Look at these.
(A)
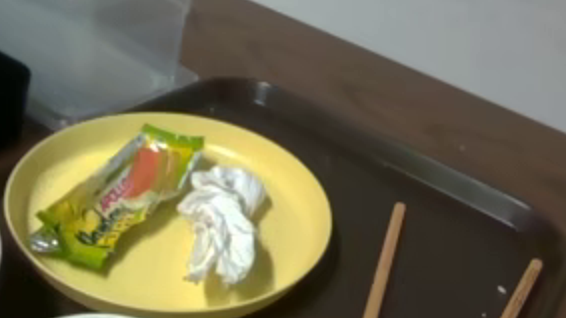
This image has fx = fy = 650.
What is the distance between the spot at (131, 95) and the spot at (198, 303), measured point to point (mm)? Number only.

212

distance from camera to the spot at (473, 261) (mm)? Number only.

409

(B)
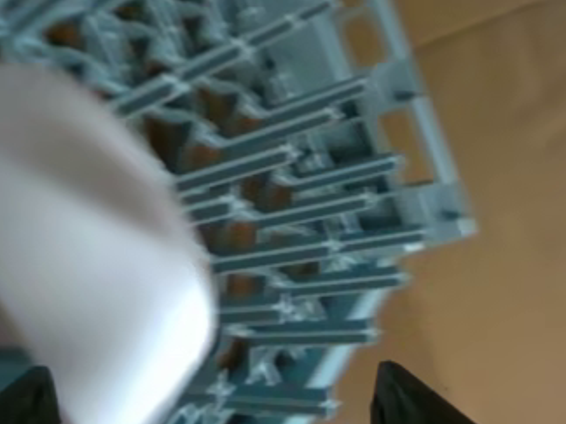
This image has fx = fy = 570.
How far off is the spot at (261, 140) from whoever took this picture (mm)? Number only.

375

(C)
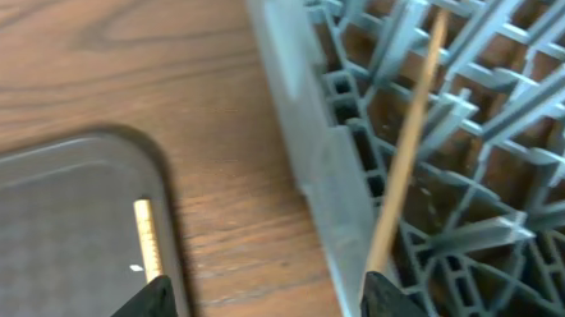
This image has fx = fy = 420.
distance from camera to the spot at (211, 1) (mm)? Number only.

298

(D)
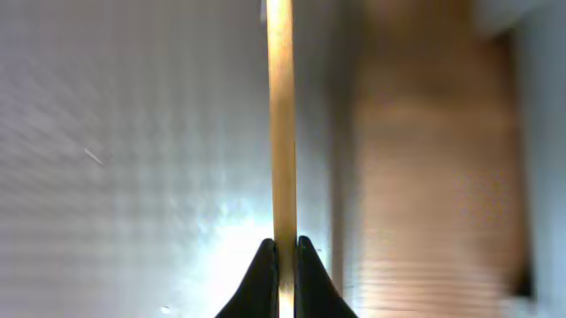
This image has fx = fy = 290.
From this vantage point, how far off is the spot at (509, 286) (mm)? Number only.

169

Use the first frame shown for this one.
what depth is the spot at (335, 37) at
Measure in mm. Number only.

698

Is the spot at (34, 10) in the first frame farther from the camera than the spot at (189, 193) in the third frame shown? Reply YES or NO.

YES

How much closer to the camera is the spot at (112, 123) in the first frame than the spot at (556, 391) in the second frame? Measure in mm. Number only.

137

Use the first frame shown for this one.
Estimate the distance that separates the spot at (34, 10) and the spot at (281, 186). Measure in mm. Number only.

199

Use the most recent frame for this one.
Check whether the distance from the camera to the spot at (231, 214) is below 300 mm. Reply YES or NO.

YES

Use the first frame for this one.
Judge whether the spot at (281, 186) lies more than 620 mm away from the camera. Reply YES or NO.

NO

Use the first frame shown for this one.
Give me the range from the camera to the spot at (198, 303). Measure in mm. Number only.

333

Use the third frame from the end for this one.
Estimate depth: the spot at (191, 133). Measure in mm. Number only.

334

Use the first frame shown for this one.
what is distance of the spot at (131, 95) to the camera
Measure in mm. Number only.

490

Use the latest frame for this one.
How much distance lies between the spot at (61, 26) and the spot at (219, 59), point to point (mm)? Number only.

110

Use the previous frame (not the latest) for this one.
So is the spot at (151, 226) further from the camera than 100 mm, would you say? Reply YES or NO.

YES

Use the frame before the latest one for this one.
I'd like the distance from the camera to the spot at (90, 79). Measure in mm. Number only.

279

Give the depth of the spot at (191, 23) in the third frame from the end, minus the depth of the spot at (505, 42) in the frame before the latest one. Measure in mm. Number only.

62

